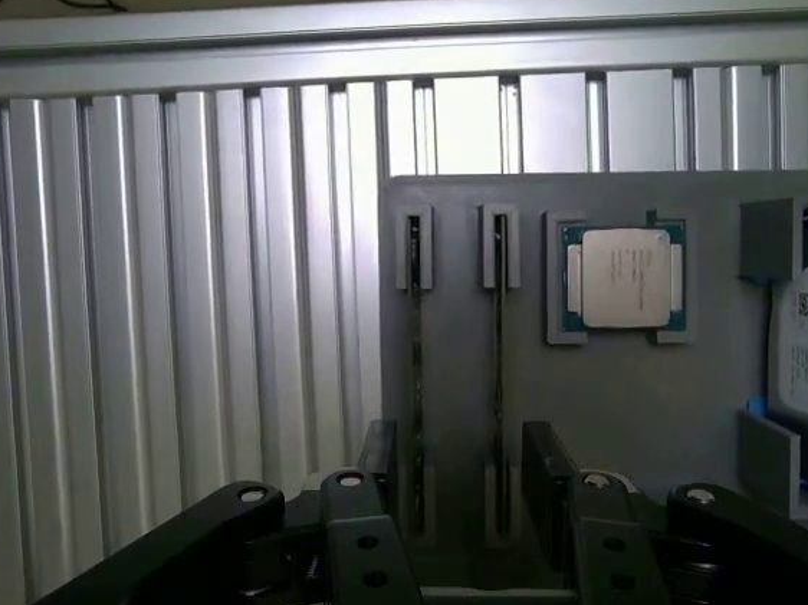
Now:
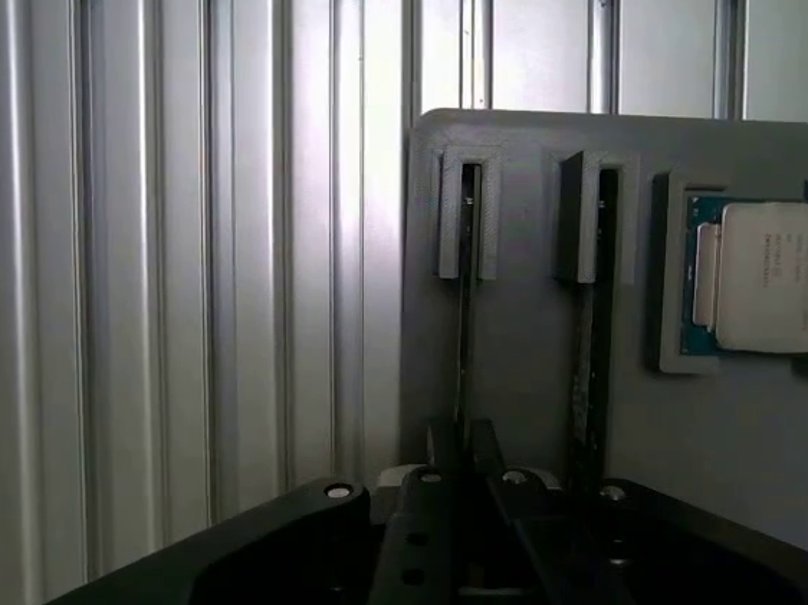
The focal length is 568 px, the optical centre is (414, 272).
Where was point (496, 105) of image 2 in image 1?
[440, 169]
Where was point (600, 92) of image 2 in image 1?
[508, 157]
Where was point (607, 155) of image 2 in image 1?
[498, 205]
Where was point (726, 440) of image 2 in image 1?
[602, 389]
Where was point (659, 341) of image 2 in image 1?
[547, 323]
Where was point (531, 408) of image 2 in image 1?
[468, 371]
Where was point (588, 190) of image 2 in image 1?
[487, 228]
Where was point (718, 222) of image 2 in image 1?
[580, 243]
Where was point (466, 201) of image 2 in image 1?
[412, 239]
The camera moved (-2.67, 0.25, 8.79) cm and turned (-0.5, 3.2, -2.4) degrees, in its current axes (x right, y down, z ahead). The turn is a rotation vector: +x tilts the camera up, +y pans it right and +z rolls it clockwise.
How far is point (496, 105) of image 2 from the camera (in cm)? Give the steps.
Match in image 1: (440, 169)
Lens distortion: small
Corrected for the turn = (440, 169) rotated by (0.5, -3.2, 2.4) degrees = (413, 165)
Disparity in x = 413 - 496 = -83 px
Pixels from centre = 413 - 414 = -1 px
Depth = (focal length * move right - pixels from centre * move ahead) / disparity = (568 * (-2.67) - (-1) * 8.79) / (-83) = (-1516.56 - (-8.79)) / (-83) = -1507.77 / (-83) = 18.2 cm
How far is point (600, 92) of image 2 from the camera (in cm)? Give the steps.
Match in image 1: (508, 157)
Lens distortion: small
Corrected for the turn = (508, 157) rotated by (0.5, -3.2, 2.4) degrees = (481, 156)
Disparity in x = 481 - 600 = -119 px
Pixels from centre = 481 - 414 = 67 px
Depth = (focal length * move right - pixels from centre * move ahead) / disparity = (568 * (-2.67) - 67 * 8.79) / (-119) = (-1516.56 - 588.93) / (-119) = -2105.49 / (-119) = 17.7 cm
